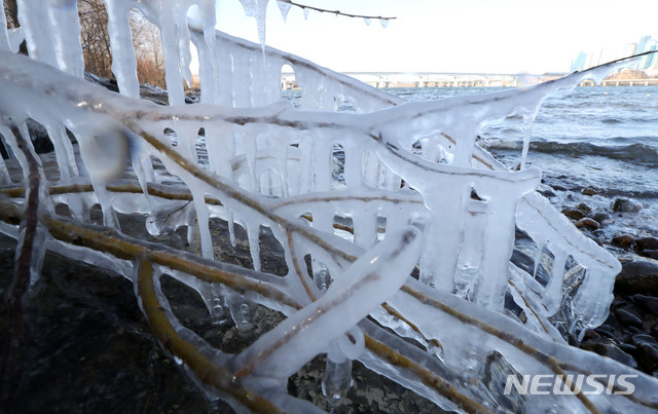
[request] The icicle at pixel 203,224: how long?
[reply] 101 millimeters.
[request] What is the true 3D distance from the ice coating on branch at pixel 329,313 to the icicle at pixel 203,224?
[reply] 287 millimeters.
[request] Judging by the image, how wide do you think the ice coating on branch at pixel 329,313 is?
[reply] 36 millimeters.
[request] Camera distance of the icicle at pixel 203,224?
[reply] 543 millimeters.
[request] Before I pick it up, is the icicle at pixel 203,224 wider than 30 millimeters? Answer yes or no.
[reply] No.
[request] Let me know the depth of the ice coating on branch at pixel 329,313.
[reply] 325 millimeters.
